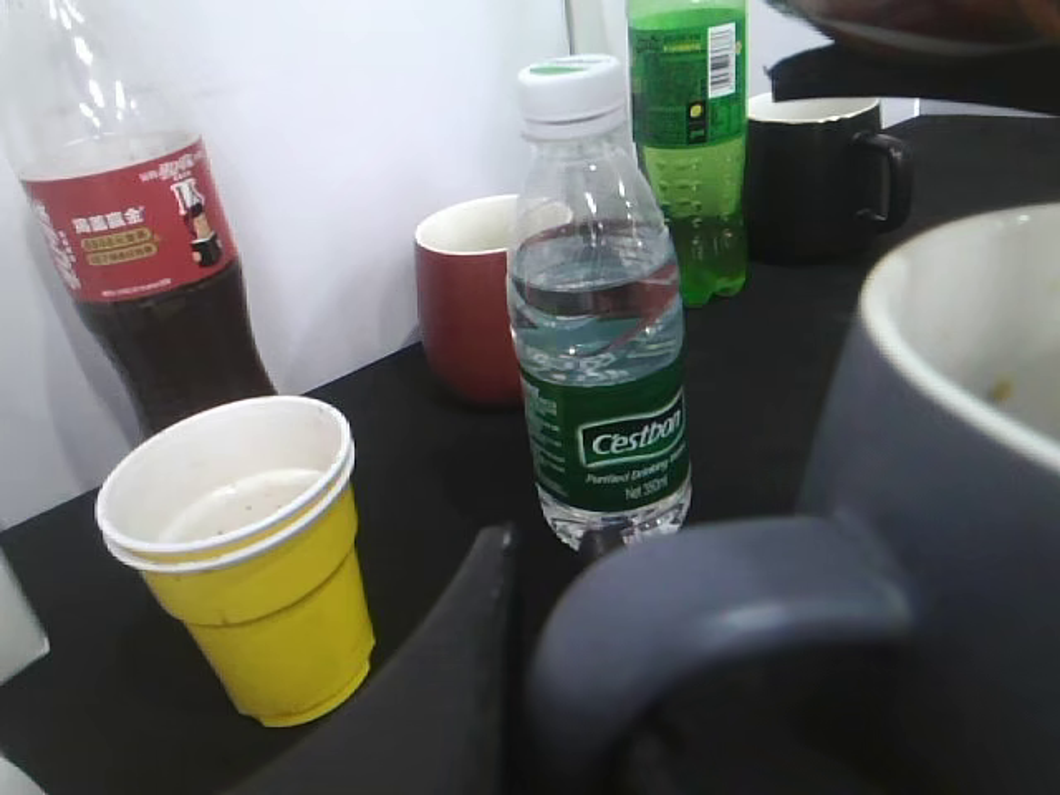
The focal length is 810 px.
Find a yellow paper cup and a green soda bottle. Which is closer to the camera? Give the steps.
Yellow paper cup: at (250, 565), depth ≈ 21.2 cm
Green soda bottle: at (688, 134), depth ≈ 41.6 cm
Depths: 21.2 < 41.6
Closer to the camera: yellow paper cup
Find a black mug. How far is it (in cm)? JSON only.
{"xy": [820, 166], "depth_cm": 46.3}
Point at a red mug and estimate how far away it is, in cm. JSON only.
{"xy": [466, 298], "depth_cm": 36.3}
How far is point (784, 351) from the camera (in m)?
0.400
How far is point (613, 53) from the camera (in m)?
0.492
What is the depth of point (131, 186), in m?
0.268
